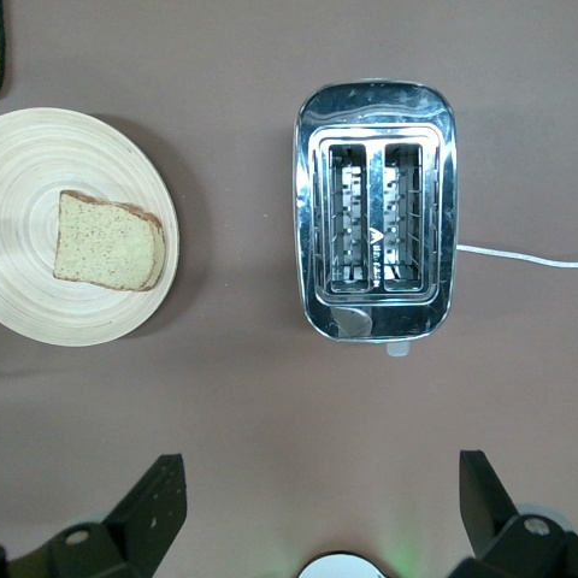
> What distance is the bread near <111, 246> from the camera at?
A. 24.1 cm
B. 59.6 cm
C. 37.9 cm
B. 59.6 cm
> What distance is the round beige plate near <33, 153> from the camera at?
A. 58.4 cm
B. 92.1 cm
A. 58.4 cm
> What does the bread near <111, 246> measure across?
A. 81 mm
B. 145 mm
B. 145 mm
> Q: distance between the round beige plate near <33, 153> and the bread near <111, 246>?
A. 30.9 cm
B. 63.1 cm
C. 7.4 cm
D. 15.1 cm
D. 15.1 cm
